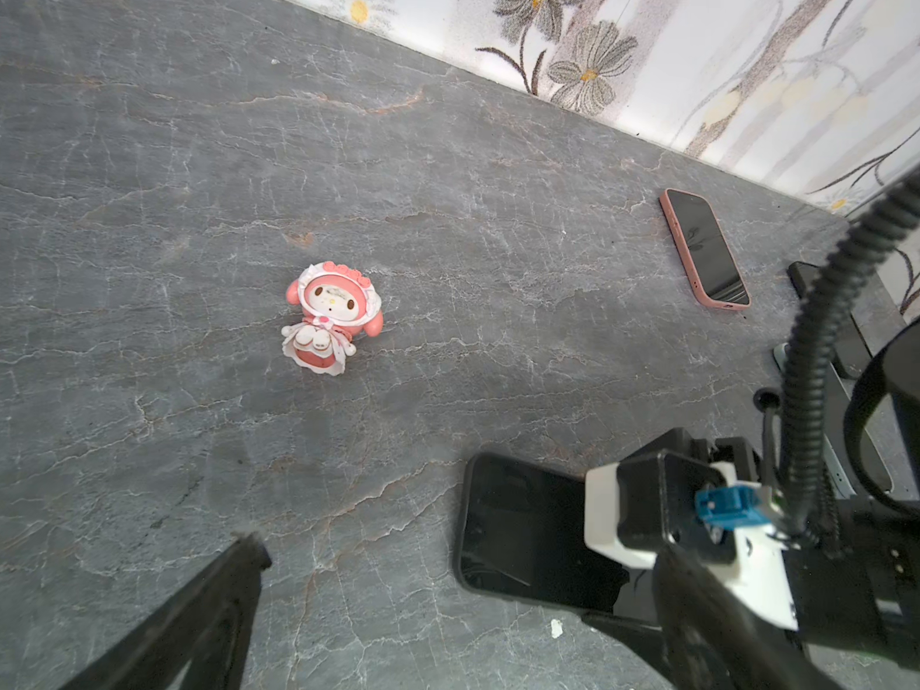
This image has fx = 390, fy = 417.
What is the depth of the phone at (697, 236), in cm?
46.1
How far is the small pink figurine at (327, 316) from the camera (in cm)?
23.1
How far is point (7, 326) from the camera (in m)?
0.203
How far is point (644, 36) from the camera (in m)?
0.470
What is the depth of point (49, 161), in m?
0.245
